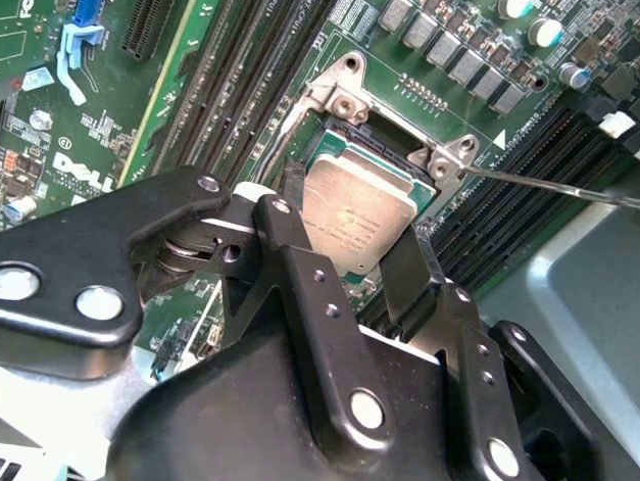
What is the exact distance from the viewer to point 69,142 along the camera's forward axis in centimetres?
16.4

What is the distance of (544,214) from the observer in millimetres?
176

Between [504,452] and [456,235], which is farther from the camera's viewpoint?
[456,235]

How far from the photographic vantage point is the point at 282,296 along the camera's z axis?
0.268 ft

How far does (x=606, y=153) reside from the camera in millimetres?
158

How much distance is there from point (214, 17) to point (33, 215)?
0.12 m

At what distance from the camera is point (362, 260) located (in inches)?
6.16

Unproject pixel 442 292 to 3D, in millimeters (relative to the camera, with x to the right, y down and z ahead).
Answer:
(36, 15, 119)

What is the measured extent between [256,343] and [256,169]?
0.356 ft

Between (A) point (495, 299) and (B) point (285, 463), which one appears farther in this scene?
(A) point (495, 299)

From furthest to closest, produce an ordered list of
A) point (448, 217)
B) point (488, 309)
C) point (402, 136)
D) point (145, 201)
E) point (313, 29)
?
point (488, 309), point (448, 217), point (402, 136), point (313, 29), point (145, 201)

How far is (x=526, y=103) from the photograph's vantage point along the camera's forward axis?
151 mm

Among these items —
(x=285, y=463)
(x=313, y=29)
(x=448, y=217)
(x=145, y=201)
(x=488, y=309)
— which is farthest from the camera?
(x=488, y=309)

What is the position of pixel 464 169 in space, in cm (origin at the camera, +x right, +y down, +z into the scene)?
(5.8, -2.8, 16.0)

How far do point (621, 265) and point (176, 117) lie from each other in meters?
0.18

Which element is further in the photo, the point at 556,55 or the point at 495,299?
the point at 495,299

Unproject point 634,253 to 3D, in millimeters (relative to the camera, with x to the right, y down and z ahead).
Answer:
(121, 5, 154)

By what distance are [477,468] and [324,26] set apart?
0.14 meters

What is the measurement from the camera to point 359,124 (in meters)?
0.15

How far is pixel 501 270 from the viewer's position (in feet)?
0.64

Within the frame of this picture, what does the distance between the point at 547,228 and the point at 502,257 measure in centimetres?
2.3

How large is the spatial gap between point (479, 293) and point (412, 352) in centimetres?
12.6

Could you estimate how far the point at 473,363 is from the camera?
3.44 inches
